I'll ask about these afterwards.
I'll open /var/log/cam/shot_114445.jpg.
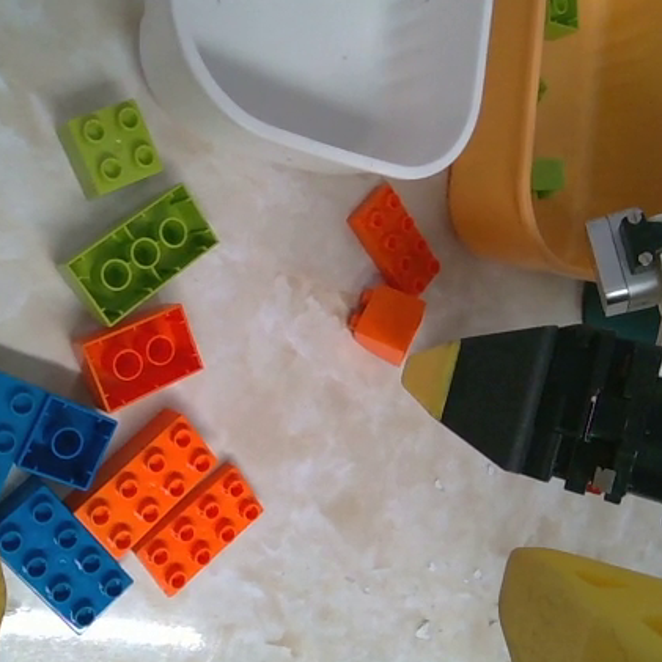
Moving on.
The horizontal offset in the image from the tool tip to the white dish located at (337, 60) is 4.4 cm right.
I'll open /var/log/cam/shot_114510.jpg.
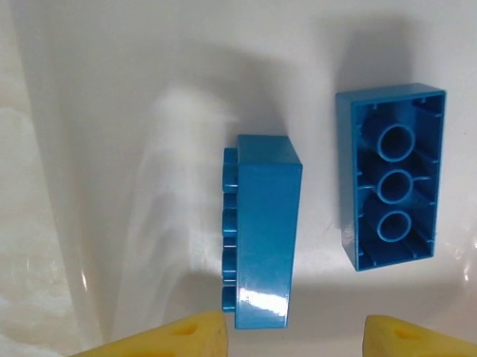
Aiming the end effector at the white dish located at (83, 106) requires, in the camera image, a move up.
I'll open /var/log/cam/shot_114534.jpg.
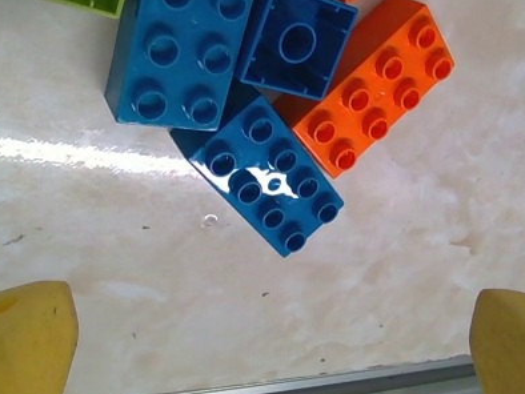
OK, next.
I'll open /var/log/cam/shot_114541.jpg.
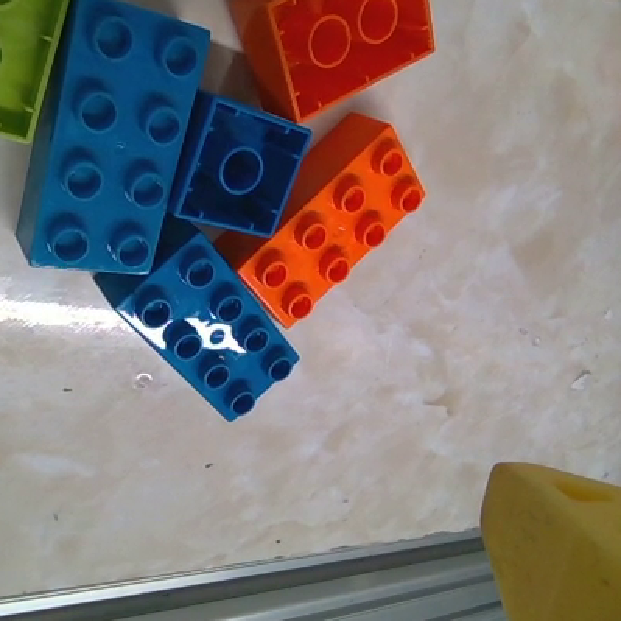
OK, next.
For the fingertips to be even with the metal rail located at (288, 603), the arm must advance 12.7 cm.
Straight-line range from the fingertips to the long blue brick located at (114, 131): 8.6 cm.
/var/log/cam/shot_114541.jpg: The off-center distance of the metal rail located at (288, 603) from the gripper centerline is 2.7 cm right.
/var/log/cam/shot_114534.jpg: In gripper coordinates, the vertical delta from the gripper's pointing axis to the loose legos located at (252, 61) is 1.8 cm up.
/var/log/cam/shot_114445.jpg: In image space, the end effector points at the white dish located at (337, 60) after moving up.
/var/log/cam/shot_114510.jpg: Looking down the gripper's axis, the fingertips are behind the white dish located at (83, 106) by 5.6 cm.
